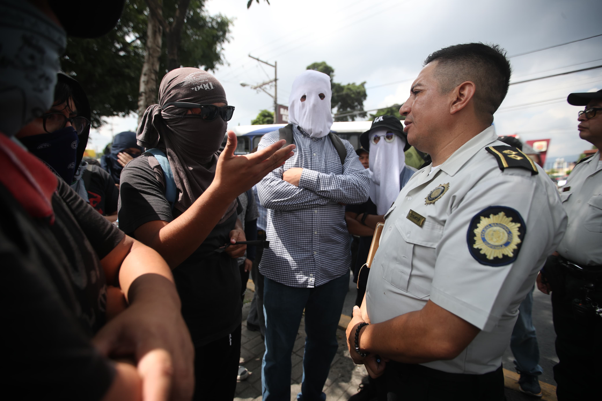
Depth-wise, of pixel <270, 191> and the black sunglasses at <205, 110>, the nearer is the black sunglasses at <205, 110>.
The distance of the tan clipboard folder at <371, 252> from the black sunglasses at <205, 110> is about fifty-seven centimetres.
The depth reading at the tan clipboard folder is ninety-three centimetres.
